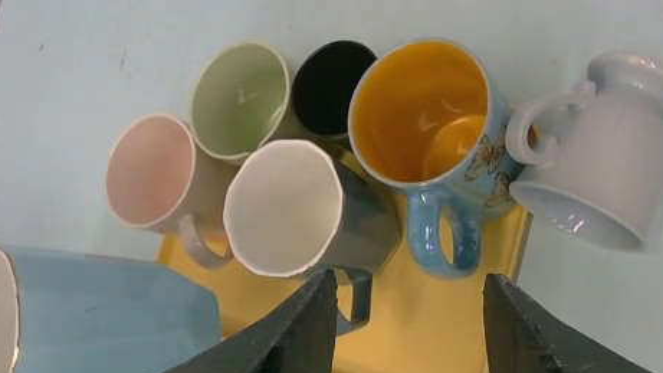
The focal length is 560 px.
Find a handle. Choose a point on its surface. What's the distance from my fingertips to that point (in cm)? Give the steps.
Where the fingertips would meet: pixel (408, 285), depth ≈ 14.9 cm
Handle: pixel (194, 245), depth ≈ 39.1 cm
Ahead = object depth - fingertip depth = 39.1 - 14.9 = 24.2 cm
Right of the fingertips ≈ -15.1 cm
Down from the fingertips ≈ 0.0 cm
Total distance = √(ahead² + right² + down²) = √(24.2² + (-15.1)² + 0.0²) = 28.5 cm
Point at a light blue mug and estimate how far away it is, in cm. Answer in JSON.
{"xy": [79, 326], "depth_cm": 25.0}
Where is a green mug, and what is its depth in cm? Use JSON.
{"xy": [239, 108], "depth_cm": 44.0}
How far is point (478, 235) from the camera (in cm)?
36.5
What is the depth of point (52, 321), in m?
0.240
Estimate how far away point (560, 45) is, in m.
0.402
